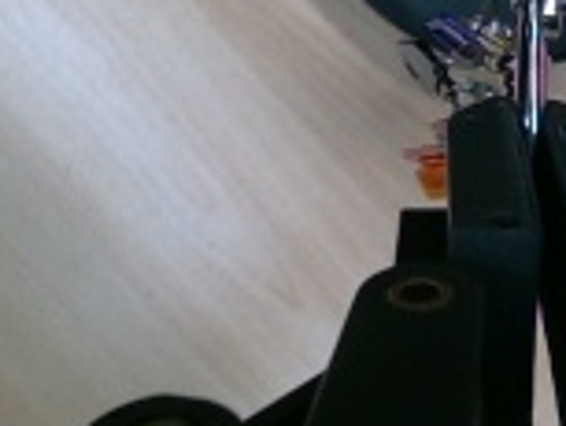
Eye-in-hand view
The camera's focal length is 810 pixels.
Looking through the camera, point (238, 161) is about 31 cm away.
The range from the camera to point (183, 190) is 32 cm.
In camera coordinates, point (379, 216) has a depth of 31 cm.
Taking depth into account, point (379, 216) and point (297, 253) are 3 cm apart.
